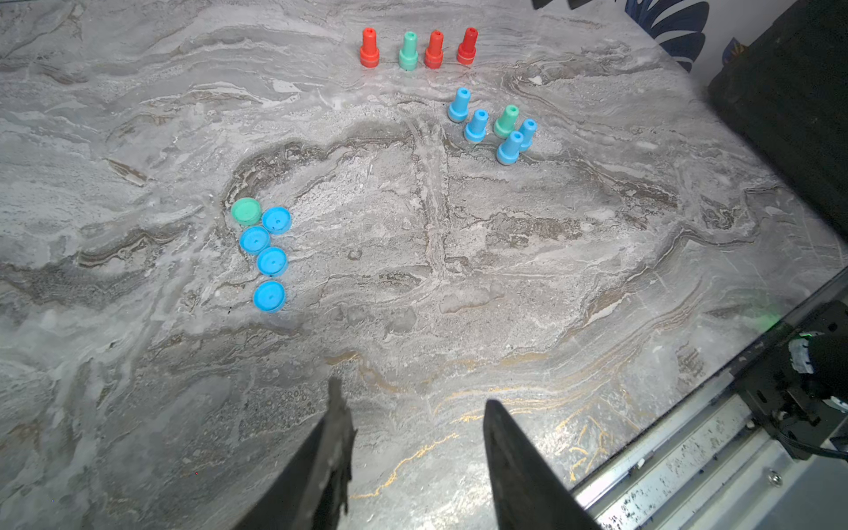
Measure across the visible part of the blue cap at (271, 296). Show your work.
Physical size ≈ 2.8 cm
Edge pixels: (253, 296), (285, 296)
Size in the image = 285 − 253 = 32 px
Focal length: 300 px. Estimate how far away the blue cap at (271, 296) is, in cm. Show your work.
Depth = focal length × physical size / size in the image = 300 × 2.8 / 32 = 26.2 cm
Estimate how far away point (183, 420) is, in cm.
22.3
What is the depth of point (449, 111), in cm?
38.2
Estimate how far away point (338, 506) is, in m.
0.084
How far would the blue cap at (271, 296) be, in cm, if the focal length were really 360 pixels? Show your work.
Depth = focal length × physical size / size in the image = 360 × 2.8 / 32 = 31.5 cm
